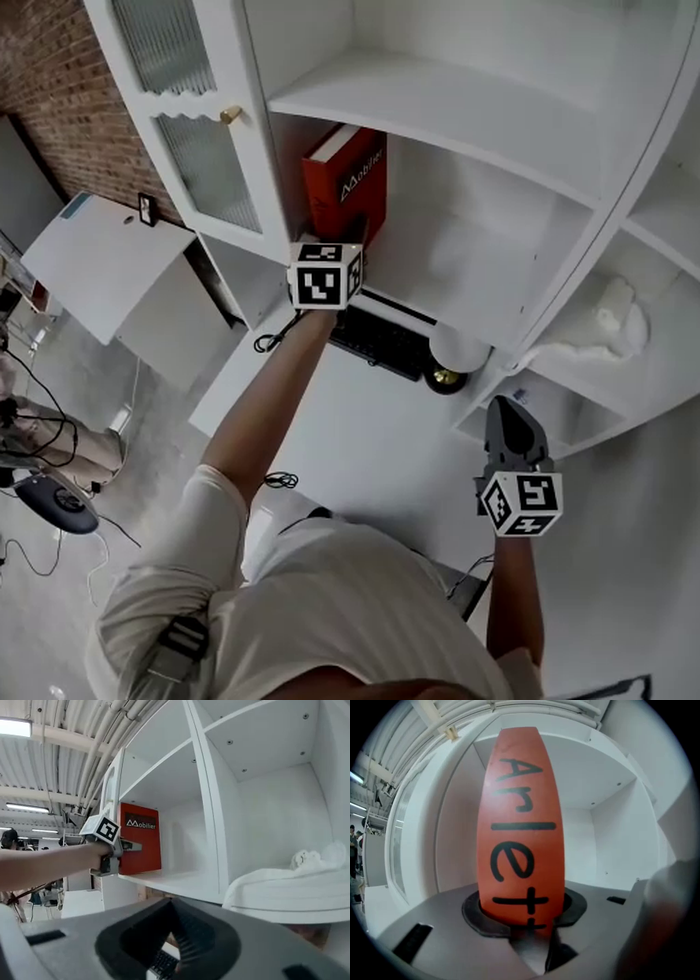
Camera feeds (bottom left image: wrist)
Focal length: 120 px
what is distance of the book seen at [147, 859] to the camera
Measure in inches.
Estimated at 17.6 in.
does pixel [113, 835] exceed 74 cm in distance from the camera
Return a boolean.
False
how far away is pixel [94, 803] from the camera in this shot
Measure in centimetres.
It's 243.9 cm away.
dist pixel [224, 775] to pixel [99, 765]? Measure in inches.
68.4 in
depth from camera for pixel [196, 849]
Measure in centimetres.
About 47.6 cm from the camera.
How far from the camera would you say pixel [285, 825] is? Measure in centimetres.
Roughly 27.2 cm from the viewpoint.
